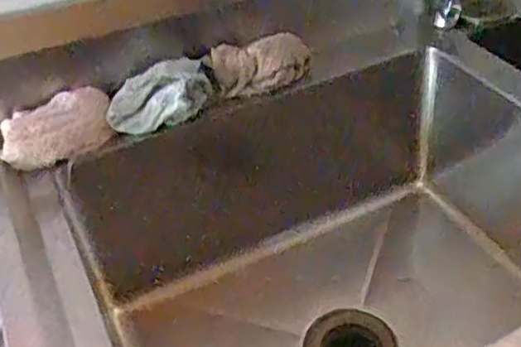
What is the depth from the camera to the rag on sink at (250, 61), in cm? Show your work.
Opposite edges: (211, 73), (311, 54)
Real size parallel to the image plane ≈ 12.5 cm
Size in the image = √((311 - 211)² + (73 - 54)²) = 102 px
Focal length ≈ 630 px
Distance from the camera = focal length × real size / size in the image = 630 × 12.5 / 102 = 77.2 cm
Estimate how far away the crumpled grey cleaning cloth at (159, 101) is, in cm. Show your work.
Opposite edges: (106, 120), (207, 77)
Real size parallel to the image plane ≈ 12.6 cm
Size in the image = √((207 - 106)² + (120 - 77)²) = 110 px
Distance from the camera = focal length × real size / size in the image = 630 × 12.6 / 110 = 72.2 cm
